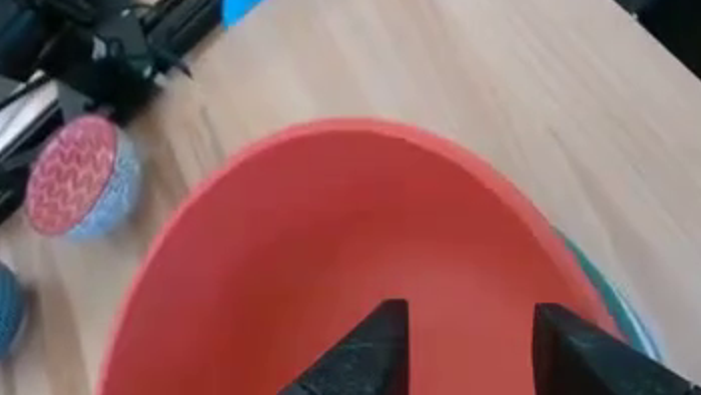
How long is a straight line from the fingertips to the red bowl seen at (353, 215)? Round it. 9 cm.
